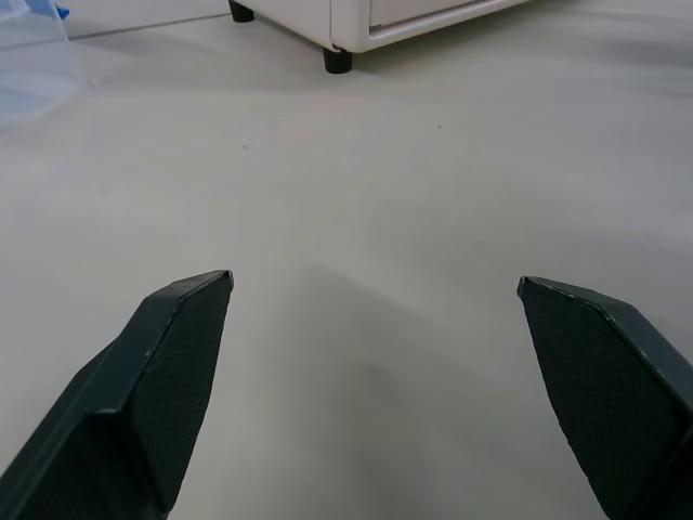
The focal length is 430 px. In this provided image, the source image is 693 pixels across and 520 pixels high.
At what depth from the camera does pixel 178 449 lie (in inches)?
2.75

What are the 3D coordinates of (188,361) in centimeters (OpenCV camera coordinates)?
(-2.7, 1.7, 7.4)

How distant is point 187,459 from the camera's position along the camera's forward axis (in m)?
0.075

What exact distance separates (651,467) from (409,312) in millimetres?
92

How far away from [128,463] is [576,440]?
2.92 inches

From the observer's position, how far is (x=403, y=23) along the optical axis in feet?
0.929

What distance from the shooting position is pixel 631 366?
6.4 cm

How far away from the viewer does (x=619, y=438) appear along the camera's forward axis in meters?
0.065

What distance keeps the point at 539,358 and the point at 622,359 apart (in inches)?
1.04

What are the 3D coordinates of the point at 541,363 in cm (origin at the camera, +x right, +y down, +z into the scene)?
(4.2, 2.2, 9.1)

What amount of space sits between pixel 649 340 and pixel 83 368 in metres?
0.086

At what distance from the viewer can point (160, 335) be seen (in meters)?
0.065

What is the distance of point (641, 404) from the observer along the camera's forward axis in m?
0.062

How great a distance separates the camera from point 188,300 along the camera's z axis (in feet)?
0.247

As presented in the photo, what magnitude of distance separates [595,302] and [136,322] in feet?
0.256

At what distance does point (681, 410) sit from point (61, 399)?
0.275 feet

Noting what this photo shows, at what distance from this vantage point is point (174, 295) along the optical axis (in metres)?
0.076

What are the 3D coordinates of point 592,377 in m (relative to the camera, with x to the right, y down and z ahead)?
(0.042, 0.020, 0.072)
